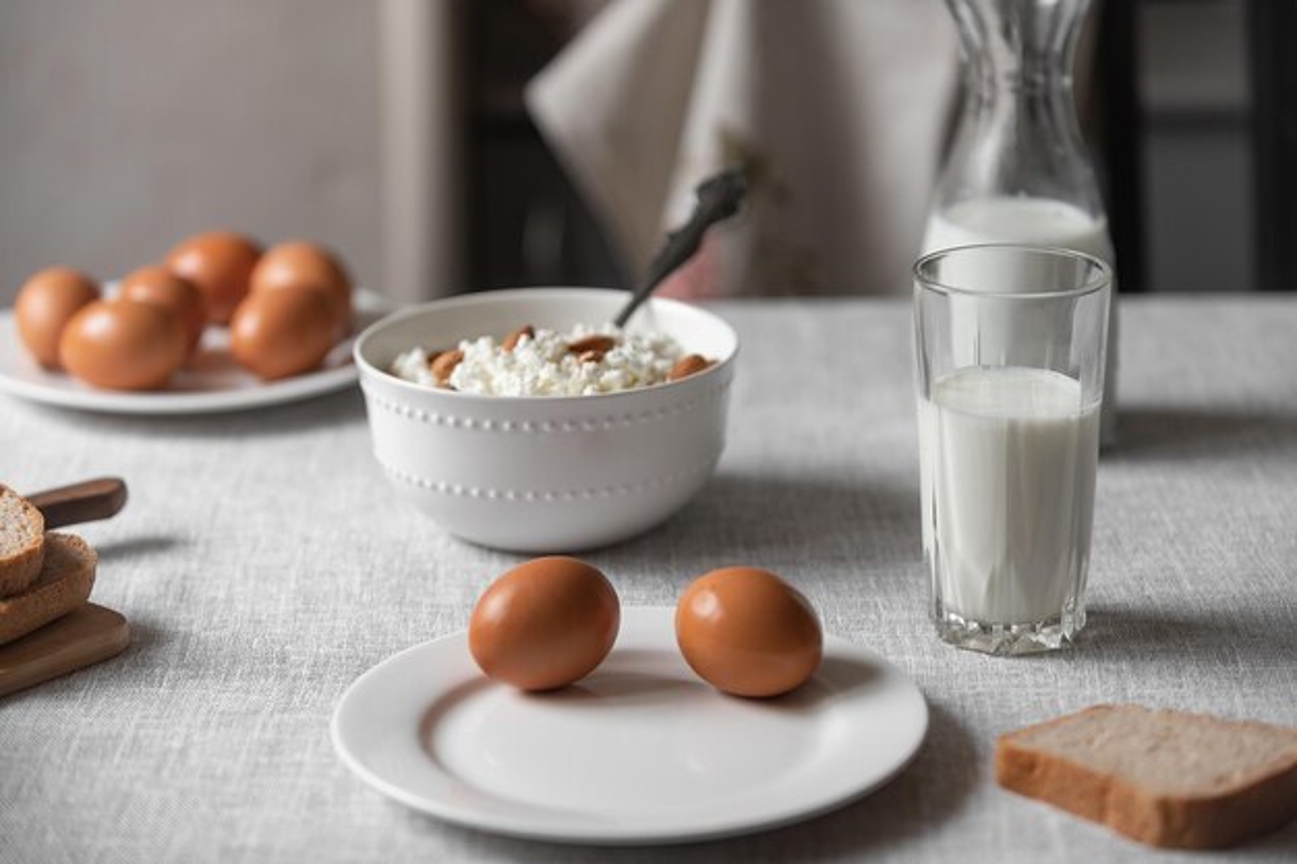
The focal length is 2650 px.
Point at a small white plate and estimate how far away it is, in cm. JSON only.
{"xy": [626, 740], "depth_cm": 94.3}
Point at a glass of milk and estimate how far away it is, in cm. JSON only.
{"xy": [1010, 440], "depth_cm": 100.0}
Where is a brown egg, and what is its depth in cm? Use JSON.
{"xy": [748, 632], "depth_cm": 95.4}
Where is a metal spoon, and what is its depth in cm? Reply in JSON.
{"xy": [690, 233], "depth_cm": 121.9}
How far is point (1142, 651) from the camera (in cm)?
101.9
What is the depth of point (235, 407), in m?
1.29
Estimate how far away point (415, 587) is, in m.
1.09
